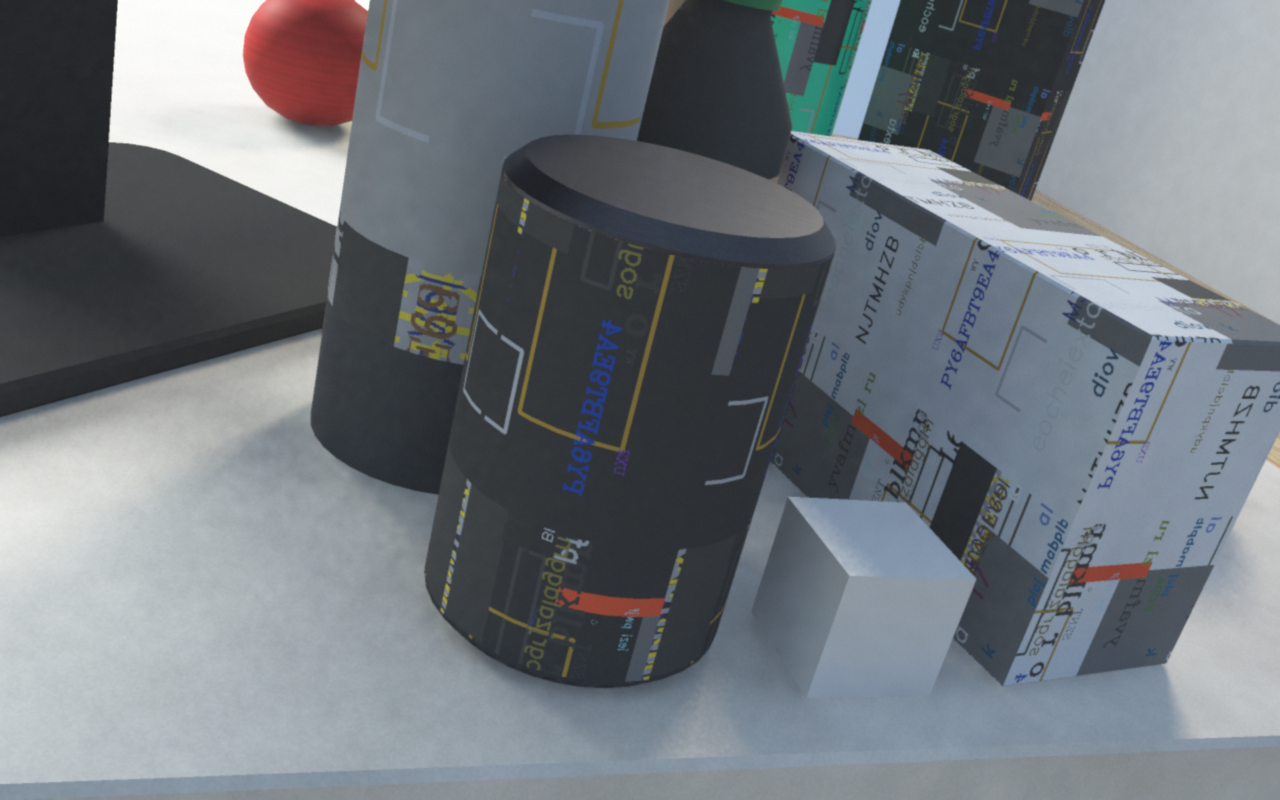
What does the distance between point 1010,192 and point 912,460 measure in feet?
0.349

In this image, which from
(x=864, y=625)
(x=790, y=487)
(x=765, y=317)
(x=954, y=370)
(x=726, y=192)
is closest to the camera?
(x=765, y=317)

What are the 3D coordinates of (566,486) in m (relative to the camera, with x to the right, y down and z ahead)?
(-0.015, 0.018, 0.262)

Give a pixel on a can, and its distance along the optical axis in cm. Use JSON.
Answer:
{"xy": [619, 405], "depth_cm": 25.4}

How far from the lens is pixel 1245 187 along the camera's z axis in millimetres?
4435

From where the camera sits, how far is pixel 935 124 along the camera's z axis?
2.112 feet

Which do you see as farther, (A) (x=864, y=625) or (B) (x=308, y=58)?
(B) (x=308, y=58)

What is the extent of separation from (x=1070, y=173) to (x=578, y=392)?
5.440 metres

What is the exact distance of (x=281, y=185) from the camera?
563mm

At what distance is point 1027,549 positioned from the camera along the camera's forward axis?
320 mm

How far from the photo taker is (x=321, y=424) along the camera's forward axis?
0.359m

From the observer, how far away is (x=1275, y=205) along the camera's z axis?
4.310 meters

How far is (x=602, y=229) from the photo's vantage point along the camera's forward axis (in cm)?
24.2

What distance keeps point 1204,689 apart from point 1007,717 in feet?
0.243

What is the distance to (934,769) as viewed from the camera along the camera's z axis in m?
0.297

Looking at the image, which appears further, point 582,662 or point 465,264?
point 465,264

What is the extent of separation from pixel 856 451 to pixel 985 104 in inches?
12.39

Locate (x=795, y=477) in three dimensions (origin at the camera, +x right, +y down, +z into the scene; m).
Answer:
(0.050, 0.025, 0.406)
